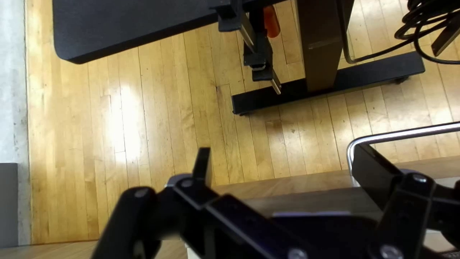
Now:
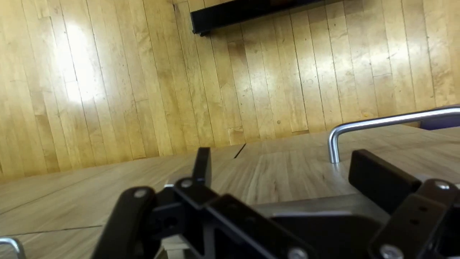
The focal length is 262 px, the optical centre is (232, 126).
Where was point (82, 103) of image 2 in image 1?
[127, 172]
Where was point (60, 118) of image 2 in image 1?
[106, 185]
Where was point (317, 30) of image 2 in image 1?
[355, 112]
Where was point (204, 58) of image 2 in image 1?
[242, 135]
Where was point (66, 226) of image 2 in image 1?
out of view
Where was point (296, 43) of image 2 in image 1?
[334, 124]
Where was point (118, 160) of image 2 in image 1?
hidden
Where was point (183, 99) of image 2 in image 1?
[220, 174]
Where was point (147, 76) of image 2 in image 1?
[188, 150]
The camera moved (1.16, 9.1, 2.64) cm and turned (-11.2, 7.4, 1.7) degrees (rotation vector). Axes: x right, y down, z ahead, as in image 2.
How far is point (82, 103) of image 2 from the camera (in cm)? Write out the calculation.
Match in image 1: (127, 172)
Lens distortion: small
Without the rotation = (127, 172) rotated by (11.2, -7.4, -1.7) degrees = (88, 125)
Disparity in y = 125 - 103 = 22 px
Pixels from centre = 125 - 126 = -1 px
Depth = (focal length * move down - pixels from centre * move ahead) / disparity = (262 * 9.1 - (-1) * 2.64) / 22 = (2384.2 - (-2.64)) / 22 = 2386.84 / 22 = 108.5 cm
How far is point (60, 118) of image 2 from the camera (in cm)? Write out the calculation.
Match in image 1: (106, 185)
Lens distortion: small
Without the rotation = (106, 185) rotated by (11.2, -7.4, -1.7) degrees = (67, 139)
Disparity in y = 139 - 118 = 21 px
Pixels from centre = 139 - 126 = 13 px
Depth = (focal length * move down - pixels from centre * move ahead) / disparity = (262 * 9.1 - 13 * 2.64) / 21 = (2384.2 - 34.32) / 21 = 2349.88 / 21 = 111.9 cm
